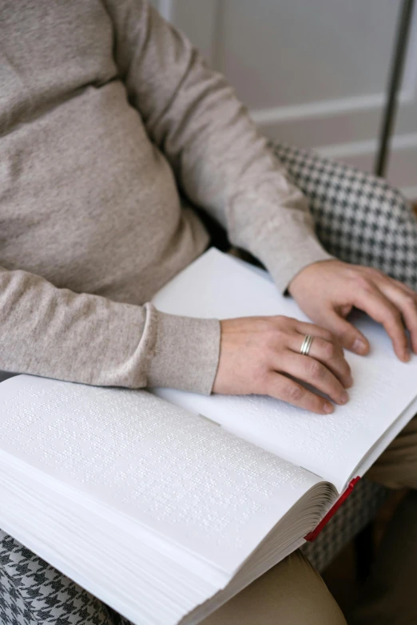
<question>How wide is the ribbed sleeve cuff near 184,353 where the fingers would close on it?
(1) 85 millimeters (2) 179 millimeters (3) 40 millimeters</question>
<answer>1</answer>
